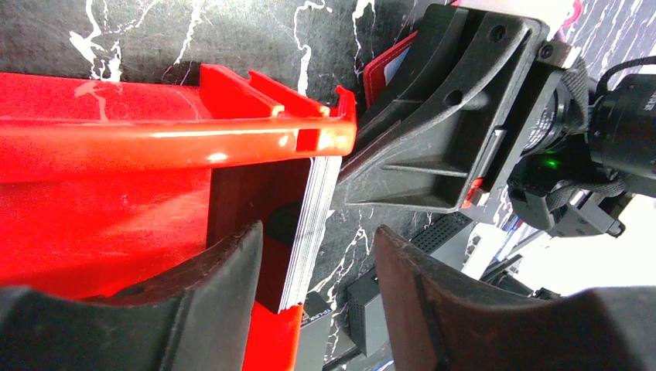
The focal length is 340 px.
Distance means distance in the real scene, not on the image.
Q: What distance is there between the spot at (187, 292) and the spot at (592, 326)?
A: approximately 6.9 centimetres
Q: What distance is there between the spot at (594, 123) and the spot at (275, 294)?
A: approximately 20.6 centimetres
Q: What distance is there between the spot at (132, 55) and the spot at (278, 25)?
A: approximately 6.5 centimetres
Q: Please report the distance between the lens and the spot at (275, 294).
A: approximately 15.4 centimetres
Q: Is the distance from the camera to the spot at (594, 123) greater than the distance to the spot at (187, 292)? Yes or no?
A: yes
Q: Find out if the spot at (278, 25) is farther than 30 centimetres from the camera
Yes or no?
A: no
